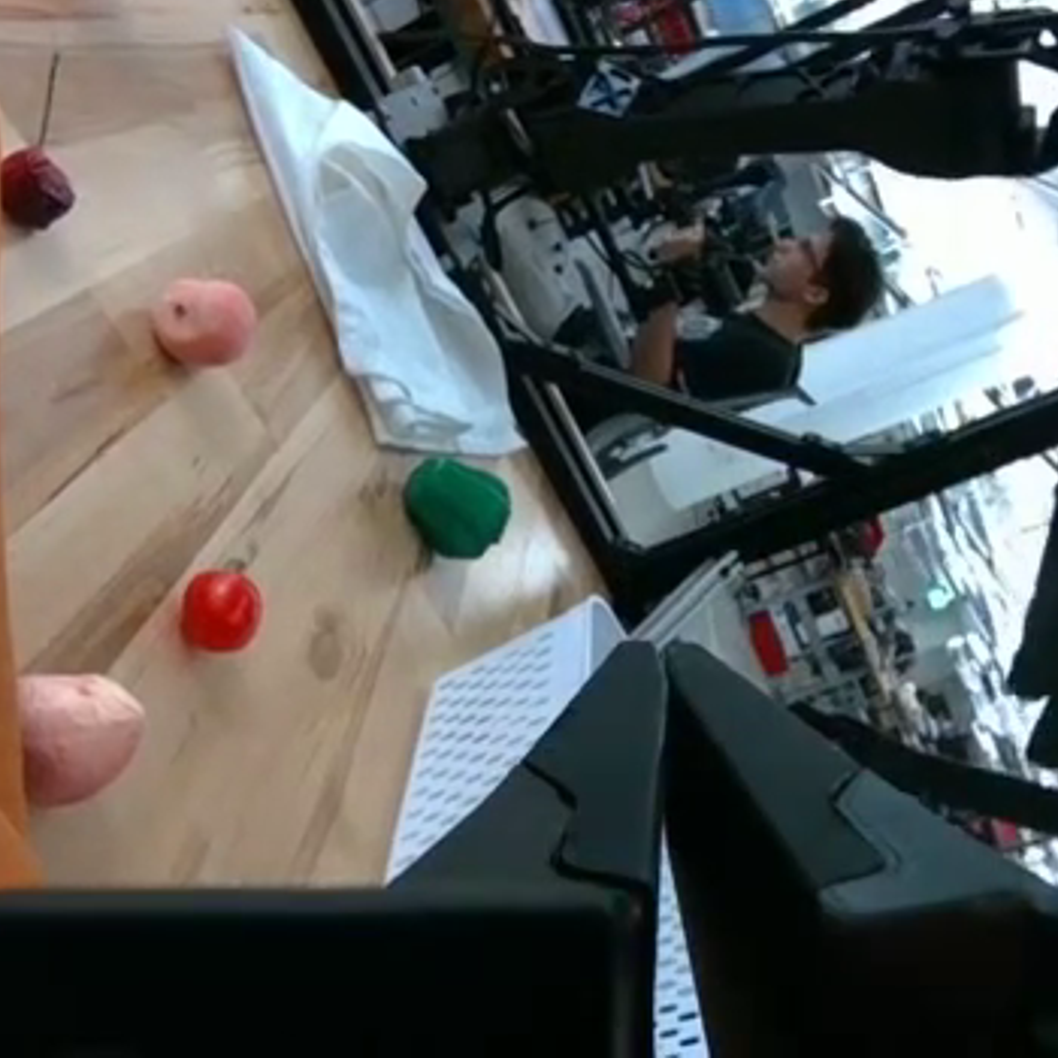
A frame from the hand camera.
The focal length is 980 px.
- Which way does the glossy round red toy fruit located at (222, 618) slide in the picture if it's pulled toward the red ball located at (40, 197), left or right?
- left
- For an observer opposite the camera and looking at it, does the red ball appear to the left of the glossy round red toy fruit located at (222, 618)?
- no
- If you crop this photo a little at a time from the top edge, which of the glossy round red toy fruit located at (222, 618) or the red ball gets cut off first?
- the red ball
